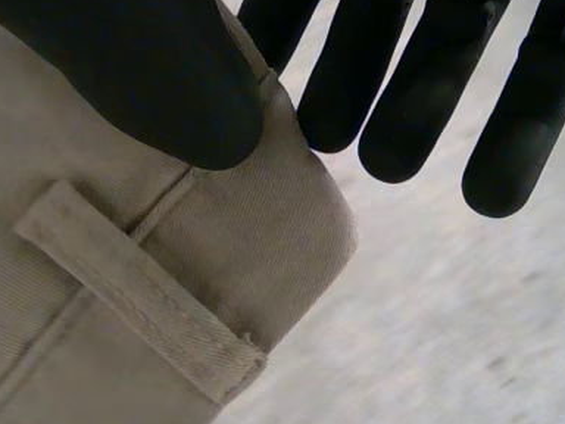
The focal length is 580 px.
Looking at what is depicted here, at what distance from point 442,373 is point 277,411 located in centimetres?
18.9

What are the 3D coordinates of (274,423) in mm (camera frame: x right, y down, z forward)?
(-7, 196, 543)

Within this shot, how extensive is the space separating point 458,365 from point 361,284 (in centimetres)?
13.8

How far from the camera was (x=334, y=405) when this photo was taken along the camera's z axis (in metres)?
0.57

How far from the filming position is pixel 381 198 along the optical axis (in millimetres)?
688

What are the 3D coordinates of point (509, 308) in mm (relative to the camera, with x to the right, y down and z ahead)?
(271, 115, 676)

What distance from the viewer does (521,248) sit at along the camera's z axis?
0.72 metres

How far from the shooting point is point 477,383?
0.62 m

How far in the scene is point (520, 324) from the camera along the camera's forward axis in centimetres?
67.1

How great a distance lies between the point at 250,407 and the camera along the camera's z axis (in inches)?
21.38

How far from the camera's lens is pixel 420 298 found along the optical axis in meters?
0.65

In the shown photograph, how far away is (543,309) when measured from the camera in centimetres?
69.0

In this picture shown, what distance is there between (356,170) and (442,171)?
0.396 feet

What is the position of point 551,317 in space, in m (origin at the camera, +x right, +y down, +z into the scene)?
(0.327, 0.128, 0.689)

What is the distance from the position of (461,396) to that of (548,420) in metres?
0.11

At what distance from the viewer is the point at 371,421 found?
57.1 cm

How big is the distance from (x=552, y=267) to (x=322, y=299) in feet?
1.06

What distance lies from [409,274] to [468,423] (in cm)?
16.8
